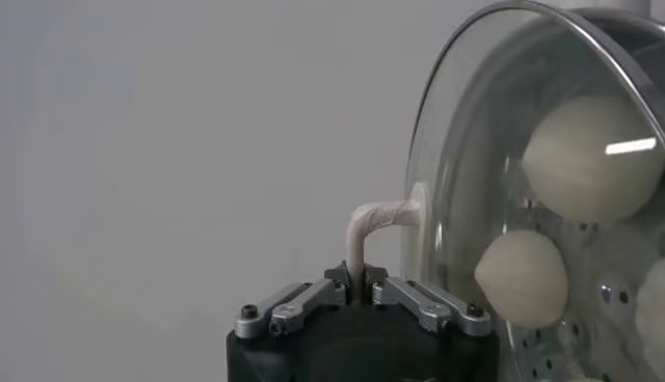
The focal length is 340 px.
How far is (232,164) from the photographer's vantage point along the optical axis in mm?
487

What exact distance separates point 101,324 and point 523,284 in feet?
1.762

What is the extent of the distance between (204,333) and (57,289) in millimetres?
217

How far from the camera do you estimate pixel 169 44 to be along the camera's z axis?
483mm

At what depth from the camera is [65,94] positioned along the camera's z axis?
479mm

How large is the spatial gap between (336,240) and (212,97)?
10.63 inches

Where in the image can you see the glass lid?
[457, 156]

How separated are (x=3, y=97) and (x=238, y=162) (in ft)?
1.125

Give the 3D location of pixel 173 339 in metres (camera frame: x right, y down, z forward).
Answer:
(-0.230, 0.211, 0.484)

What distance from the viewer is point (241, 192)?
0.488 metres

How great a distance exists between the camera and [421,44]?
1.641 feet

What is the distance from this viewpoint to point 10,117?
1.572ft

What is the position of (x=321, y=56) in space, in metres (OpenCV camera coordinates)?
(-0.018, -0.196, 0.491)

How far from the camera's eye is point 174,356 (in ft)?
1.591

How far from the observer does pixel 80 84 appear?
0.480 metres
